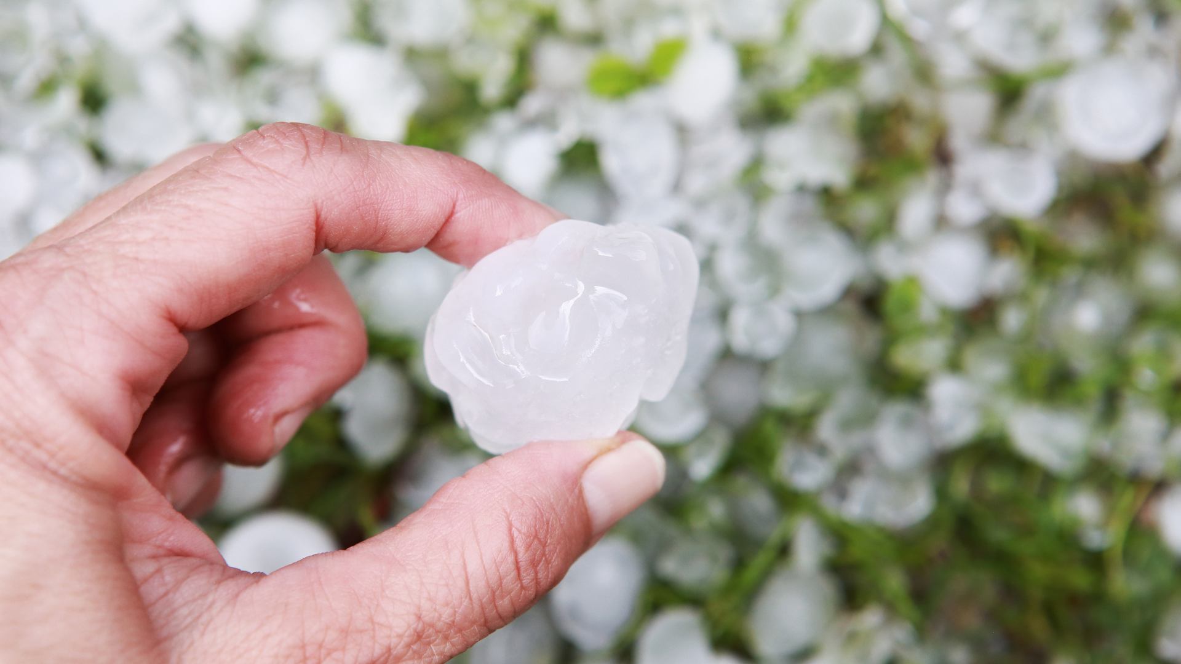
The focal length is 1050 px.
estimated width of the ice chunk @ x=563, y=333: 0.04 m
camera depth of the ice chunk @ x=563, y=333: 0.15 m
